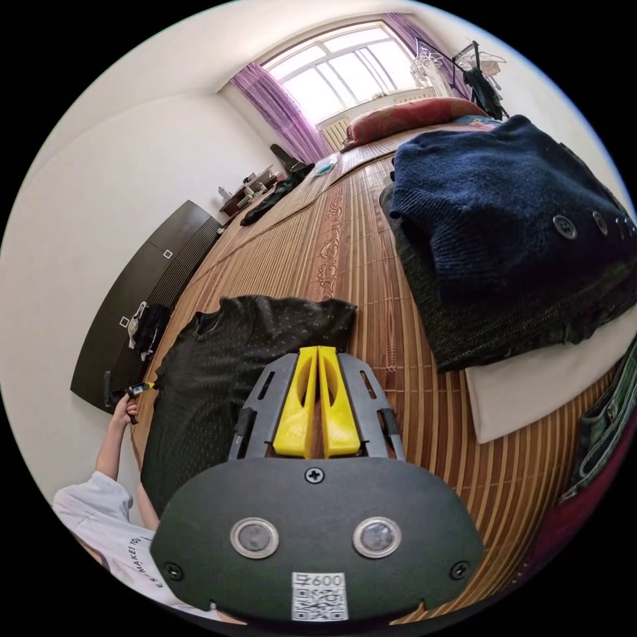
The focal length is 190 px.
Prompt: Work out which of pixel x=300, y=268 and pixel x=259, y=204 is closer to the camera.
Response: Pixel x=300, y=268

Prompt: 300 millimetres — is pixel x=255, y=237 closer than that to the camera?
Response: No

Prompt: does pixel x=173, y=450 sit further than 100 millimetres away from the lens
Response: Yes

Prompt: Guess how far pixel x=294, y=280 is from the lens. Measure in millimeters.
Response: 339 millimetres

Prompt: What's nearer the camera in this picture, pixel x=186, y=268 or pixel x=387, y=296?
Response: Pixel x=387, y=296

